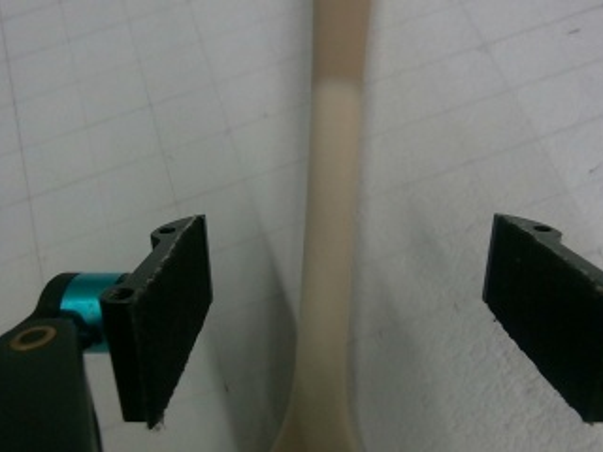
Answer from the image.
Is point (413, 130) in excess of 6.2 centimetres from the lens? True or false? true
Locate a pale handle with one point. (332, 234)
